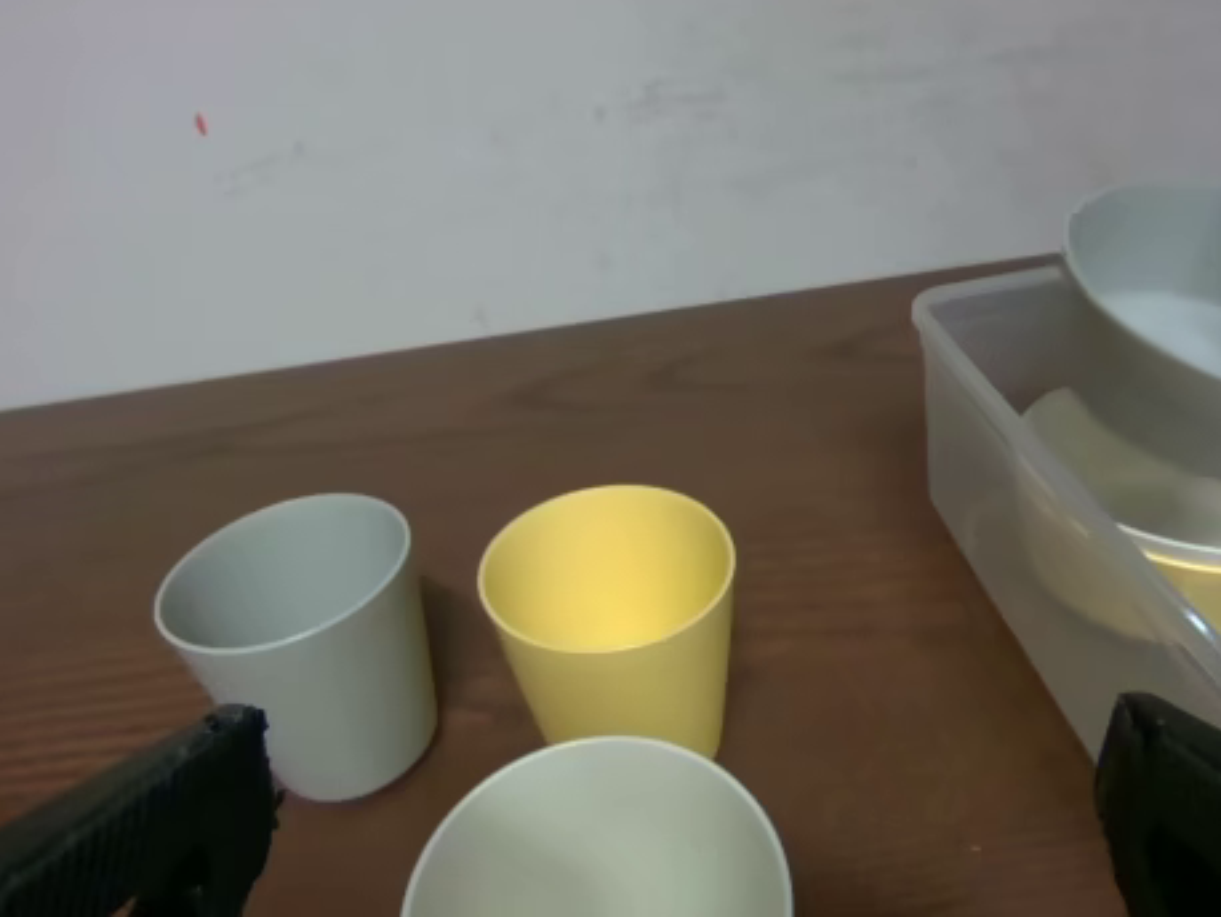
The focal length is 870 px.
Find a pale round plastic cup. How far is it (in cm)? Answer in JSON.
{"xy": [611, 827], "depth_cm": 21.2}
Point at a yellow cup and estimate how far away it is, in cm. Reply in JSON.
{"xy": [603, 574], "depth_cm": 30.0}
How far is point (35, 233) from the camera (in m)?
0.523
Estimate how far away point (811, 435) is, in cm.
45.7
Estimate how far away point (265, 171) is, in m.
0.519
